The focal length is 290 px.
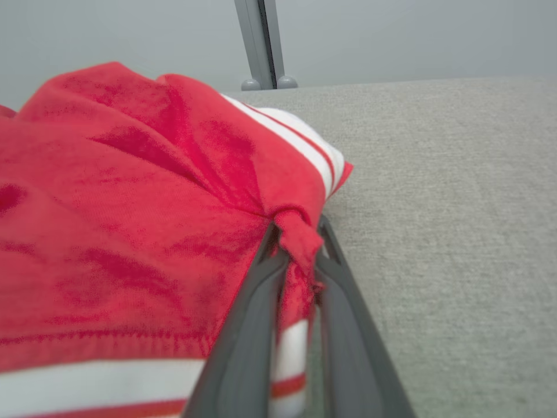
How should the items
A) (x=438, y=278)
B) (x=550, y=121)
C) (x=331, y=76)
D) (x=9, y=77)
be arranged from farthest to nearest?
(x=9, y=77), (x=331, y=76), (x=550, y=121), (x=438, y=278)

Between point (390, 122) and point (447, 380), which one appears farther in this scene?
point (390, 122)

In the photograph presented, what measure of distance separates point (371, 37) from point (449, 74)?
159mm

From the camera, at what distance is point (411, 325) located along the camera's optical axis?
108 mm

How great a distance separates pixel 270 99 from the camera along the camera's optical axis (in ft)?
0.819

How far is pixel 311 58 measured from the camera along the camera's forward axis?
49.4 centimetres

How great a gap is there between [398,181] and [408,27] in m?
0.413

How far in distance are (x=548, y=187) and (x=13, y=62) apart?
0.843 meters

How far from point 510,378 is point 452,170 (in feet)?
0.362

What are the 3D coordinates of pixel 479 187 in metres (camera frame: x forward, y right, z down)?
(0.149, 0.113, -0.012)

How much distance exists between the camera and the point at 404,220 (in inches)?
5.54

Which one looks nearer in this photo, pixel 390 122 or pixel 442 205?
pixel 442 205

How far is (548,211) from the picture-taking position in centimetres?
13.2

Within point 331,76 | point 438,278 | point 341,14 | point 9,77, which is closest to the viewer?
point 438,278

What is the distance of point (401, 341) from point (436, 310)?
20 millimetres

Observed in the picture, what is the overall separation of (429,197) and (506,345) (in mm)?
77

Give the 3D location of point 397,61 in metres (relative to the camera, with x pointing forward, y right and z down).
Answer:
(0.474, 0.208, -0.258)

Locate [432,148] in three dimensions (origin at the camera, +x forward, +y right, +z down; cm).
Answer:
(17.5, 10.0, -4.0)

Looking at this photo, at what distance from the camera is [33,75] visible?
58.5cm

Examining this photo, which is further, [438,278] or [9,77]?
[9,77]

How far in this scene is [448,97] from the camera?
0.717 ft

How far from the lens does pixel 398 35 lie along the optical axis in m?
0.442

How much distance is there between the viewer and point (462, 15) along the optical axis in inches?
15.93
